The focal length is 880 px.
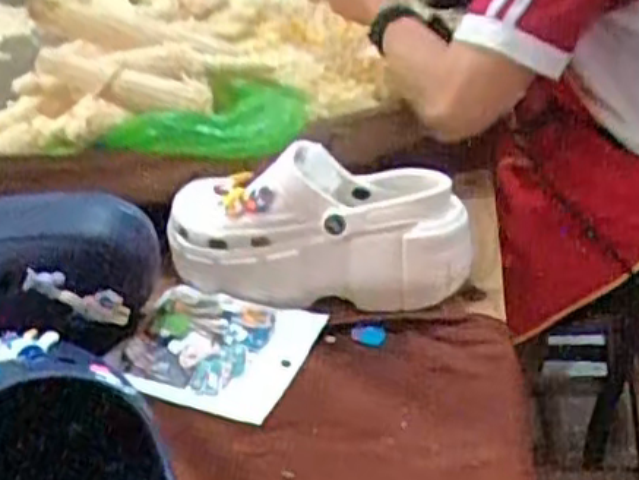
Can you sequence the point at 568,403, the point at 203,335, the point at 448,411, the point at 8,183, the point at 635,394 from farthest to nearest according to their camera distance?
the point at 568,403 > the point at 635,394 > the point at 8,183 > the point at 203,335 > the point at 448,411

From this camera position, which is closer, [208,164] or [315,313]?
[315,313]

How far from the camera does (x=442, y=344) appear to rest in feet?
2.065

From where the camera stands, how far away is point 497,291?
681 mm

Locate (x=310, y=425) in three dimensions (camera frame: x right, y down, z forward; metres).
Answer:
(-0.006, 0.119, 0.570)

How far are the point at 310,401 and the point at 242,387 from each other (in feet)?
0.176

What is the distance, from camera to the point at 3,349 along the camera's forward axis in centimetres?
57.2

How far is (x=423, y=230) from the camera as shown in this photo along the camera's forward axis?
0.658 meters

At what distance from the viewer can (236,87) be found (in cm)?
81.2

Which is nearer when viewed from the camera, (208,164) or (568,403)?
(208,164)

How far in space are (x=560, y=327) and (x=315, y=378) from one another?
0.538 meters

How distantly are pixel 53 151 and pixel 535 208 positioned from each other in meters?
0.466

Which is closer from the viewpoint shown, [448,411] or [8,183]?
[448,411]

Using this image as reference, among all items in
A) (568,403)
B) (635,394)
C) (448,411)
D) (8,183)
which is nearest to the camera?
(448,411)

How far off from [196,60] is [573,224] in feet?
1.400

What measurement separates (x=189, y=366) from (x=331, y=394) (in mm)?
105

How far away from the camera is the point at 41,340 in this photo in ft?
1.942

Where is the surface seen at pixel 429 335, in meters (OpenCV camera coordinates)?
(0.080, 0.070, 0.645)

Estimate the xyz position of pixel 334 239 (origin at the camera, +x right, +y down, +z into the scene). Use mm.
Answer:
(11, -1, 659)

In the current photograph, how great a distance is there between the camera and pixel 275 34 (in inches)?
44.20

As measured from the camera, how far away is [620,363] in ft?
3.600

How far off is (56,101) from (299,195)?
28.9 centimetres

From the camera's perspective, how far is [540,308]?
100.8cm
